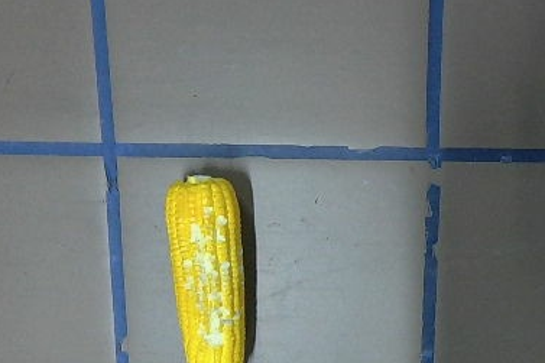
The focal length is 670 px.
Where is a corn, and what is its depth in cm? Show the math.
Pixel: (203, 210)
Edges: (177, 299), (243, 293)
Size in pixels = √((243 - 177)² + (299 - 293)²) = 66 px
Real size ≈ 4.6 cm
Distance from the camera = focal length · real size / size in pixels = 670 · 4.6 / 66 = 46.7 cm
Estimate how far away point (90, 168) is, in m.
0.495
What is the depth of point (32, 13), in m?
0.472
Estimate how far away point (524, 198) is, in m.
0.492
